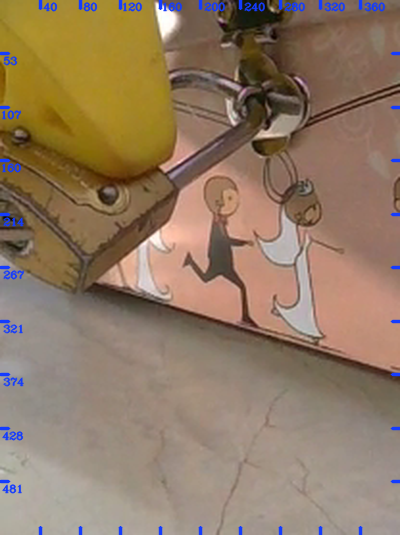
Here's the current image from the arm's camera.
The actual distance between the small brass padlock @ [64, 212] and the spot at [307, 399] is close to 9.0 centimetres.
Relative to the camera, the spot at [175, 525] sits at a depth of 13.7 centimetres.
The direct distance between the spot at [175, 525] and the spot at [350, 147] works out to 8.0 centimetres.
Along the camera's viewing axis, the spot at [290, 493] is 14.5 centimetres out.
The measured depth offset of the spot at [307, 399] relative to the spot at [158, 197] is 6.5 centimetres.
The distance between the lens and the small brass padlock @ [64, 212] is 10.9 centimetres.
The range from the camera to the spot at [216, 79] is 15.8 centimetres.
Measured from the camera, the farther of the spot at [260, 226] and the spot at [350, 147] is the spot at [260, 226].
